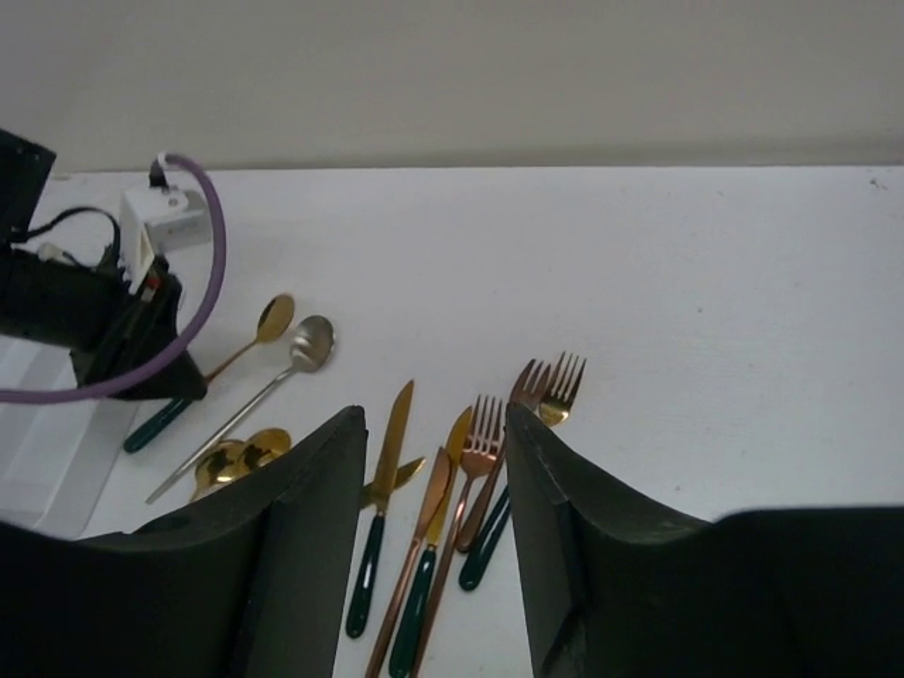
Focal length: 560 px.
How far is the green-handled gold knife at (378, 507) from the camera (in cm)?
41.7
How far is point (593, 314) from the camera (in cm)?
48.0
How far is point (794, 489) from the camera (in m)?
0.38
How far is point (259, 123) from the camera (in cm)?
60.5
